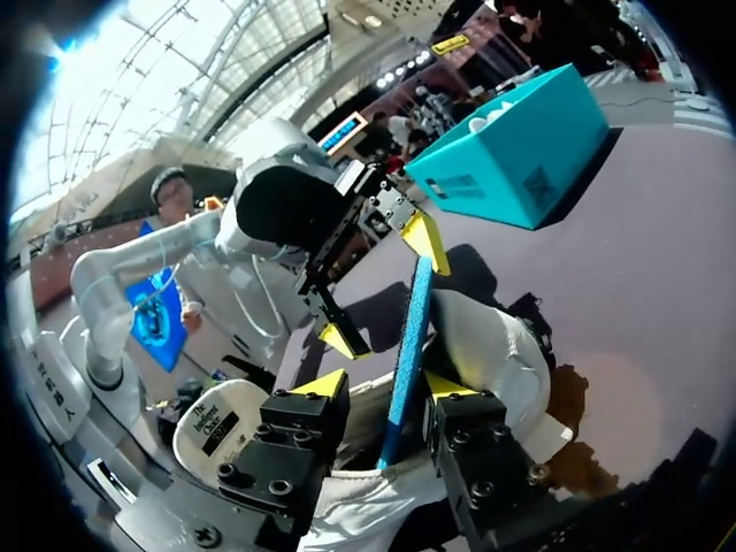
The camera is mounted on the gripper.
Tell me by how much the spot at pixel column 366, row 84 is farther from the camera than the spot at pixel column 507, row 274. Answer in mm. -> Approximately 4690 millimeters.
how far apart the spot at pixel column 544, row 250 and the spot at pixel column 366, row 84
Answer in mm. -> My estimate is 7164 millimeters.
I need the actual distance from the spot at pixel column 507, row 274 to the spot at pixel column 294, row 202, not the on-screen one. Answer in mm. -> Close to 234 millimeters.
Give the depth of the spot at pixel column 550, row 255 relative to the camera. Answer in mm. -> Roughly 216 millimeters from the viewpoint.
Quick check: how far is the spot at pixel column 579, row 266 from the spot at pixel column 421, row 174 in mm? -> I get 383 millimeters.
